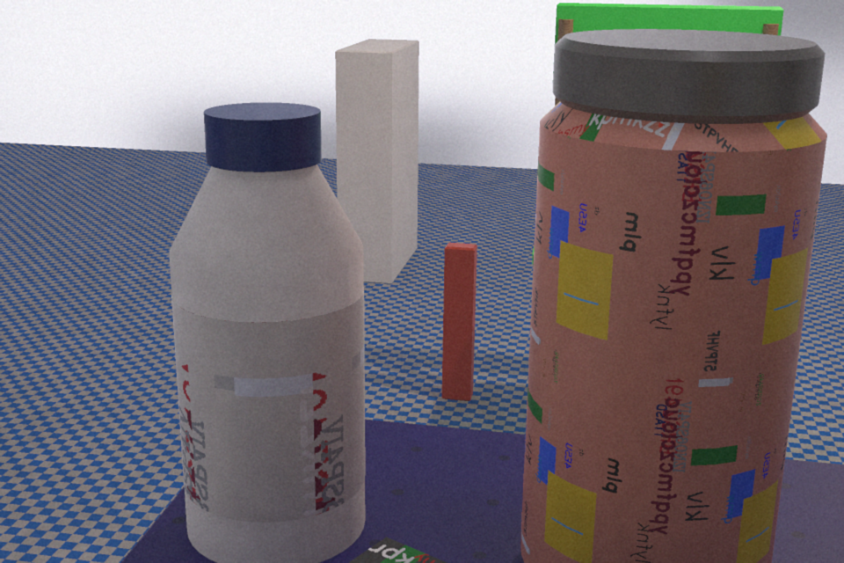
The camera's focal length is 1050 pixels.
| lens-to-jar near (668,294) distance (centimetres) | 22.8 |
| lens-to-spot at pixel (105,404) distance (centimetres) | 227.3 |
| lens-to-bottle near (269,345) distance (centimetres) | 26.5 |
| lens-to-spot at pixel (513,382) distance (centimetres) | 241.2 |
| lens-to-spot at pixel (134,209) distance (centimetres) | 390.6 |
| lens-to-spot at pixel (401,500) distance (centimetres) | 32.1 |
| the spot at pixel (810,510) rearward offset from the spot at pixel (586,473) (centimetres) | 7.0 |
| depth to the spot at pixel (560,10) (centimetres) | 201.6 |
